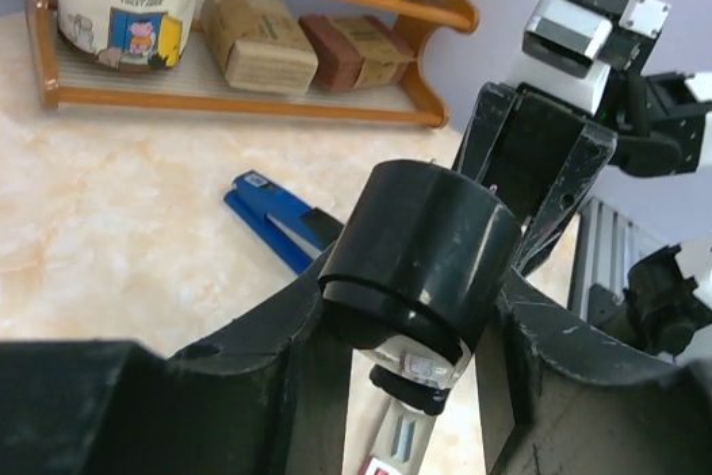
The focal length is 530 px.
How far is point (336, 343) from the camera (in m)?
0.106
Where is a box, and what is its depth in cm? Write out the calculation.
Pixel: (261, 49)
Opposite edges: (206, 35), (311, 47)
Size in pixels = sqrt((311 - 206)^2 + (47 - 35)^2) = 106 px
Actual size: about 12.4 cm
Distance from the camera = focal length * actual size / size in pixels = 530 * 12.4 / 106 = 62.0 cm
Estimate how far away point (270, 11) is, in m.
0.657
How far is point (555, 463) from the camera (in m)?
0.061
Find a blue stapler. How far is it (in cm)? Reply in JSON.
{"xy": [298, 230], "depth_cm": 48.4}
